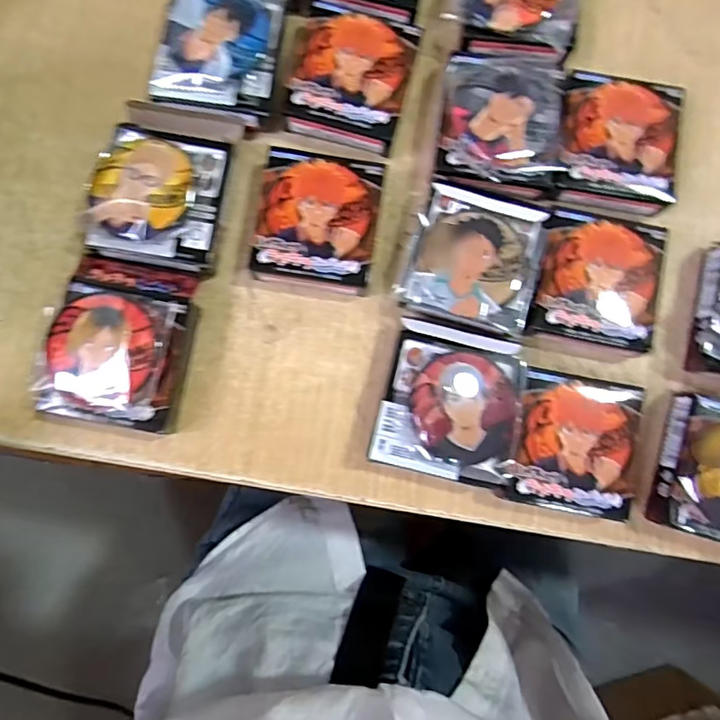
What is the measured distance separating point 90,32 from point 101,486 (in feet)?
2.837

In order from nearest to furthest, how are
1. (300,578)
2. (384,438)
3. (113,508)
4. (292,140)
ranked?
(384,438) → (292,140) → (300,578) → (113,508)

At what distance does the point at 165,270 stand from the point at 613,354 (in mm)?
252

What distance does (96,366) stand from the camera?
0.879 feet

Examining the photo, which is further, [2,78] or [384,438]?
[2,78]

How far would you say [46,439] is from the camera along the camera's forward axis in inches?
11.48

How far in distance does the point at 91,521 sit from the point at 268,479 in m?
0.872

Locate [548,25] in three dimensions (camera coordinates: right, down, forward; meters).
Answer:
(0.107, -0.189, 0.305)

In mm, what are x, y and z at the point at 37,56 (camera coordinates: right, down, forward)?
(-193, -182, 324)

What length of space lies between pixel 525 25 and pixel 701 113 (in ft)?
0.405

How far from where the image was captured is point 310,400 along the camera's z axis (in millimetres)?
299

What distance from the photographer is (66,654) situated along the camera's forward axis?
97.0cm

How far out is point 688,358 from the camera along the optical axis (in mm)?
305

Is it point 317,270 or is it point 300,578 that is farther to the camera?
point 300,578

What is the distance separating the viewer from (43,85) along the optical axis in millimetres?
320

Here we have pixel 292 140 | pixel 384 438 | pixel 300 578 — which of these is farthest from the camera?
pixel 300 578

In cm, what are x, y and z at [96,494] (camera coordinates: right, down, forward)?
(-48.8, 24.9, 100.3)

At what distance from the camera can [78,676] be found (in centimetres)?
95.6

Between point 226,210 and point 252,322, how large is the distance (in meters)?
0.067

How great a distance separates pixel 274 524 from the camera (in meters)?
0.431

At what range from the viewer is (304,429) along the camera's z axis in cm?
29.7

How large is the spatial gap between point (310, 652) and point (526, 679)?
0.192 m

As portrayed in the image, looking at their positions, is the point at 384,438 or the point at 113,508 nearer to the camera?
the point at 384,438
